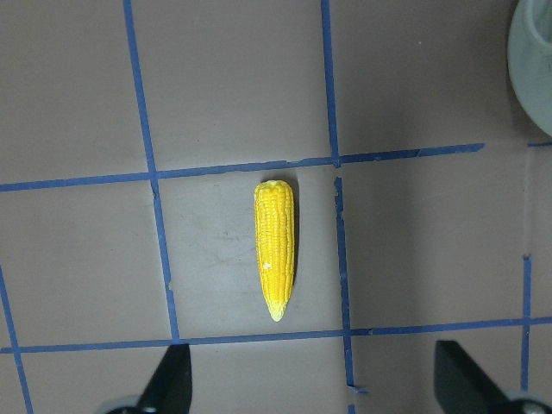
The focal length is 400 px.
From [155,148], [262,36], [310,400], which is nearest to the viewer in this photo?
[262,36]

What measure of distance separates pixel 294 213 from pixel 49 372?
0.43 m

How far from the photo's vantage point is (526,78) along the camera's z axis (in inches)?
17.18

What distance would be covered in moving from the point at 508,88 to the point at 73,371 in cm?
70.1

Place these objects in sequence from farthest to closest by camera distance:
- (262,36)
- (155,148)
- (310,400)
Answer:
(310,400) → (155,148) → (262,36)

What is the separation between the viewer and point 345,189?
1.691ft

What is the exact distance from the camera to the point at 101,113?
0.51m

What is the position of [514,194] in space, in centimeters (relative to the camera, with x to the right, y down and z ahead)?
(29.9, -1.8, 50.5)

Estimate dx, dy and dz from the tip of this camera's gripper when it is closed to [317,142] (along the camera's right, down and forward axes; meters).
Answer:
(0.038, -0.141, 0.346)

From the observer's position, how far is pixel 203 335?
0.56 metres

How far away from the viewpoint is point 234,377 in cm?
57.4

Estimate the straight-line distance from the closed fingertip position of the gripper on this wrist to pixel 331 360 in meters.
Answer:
0.43

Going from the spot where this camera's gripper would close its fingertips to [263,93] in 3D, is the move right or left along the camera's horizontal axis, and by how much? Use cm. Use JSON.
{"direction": "left", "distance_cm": 3.1}

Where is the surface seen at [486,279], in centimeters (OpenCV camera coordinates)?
(27.6, 9.4, 52.8)

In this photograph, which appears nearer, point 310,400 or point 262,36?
point 262,36

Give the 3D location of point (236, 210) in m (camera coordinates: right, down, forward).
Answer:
(-0.055, 0.002, 0.528)

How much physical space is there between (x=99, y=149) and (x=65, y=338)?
279 millimetres

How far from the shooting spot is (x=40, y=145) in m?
0.52

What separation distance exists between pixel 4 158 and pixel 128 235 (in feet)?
0.62

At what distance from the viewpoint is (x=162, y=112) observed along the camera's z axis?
0.51 meters

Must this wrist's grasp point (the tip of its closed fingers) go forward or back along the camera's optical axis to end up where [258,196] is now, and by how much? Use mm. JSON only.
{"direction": "forward", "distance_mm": 330}

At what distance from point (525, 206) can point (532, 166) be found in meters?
0.05

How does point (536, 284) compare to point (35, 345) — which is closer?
point (536, 284)

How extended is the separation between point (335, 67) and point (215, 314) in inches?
14.29

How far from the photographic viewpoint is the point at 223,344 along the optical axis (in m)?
0.56

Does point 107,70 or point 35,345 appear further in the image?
point 35,345

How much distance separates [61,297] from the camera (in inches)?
22.16
